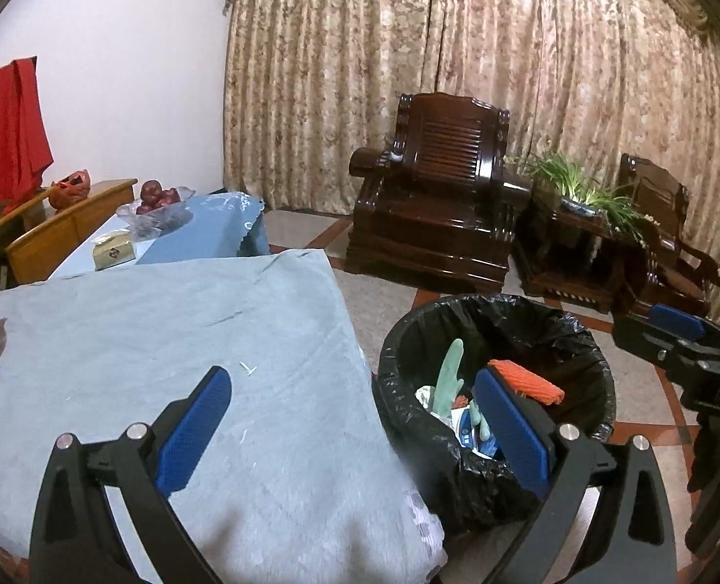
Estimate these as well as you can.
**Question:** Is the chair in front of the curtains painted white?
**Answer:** No, it is dark brown.

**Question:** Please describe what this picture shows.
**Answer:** The picture shows a gripper with blue pads above a table covered in light blue cloth and a bin lined with a black bag, in a room with dark wooden chairs, a potted plant and patterned curtains.

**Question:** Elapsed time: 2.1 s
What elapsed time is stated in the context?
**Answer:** 2.1 s

**Question:** If you stretched a string from pixel [129, 165] straight to pixel [323, 229], how long would it be?
**Answer:** About 1.48 m

**Question:** Of pixel [524, 223] and pixel [329, 297], which lies nearer to the camera?
**Answer:** Pixel [329, 297]

**Question:** Of the cloth-covered table located at [156, 338] and pixel [129, 165], which lies nearer to the camera?
**Answer:** The cloth-covered table located at [156, 338]

**Question:** how far is it the cloth-covered table located at [156, 338] to the trash bin located at [401, 353]
**Answer:** About 0.37 m

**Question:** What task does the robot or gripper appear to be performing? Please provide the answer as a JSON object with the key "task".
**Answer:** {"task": "clearing items from the table into the trash bin"}

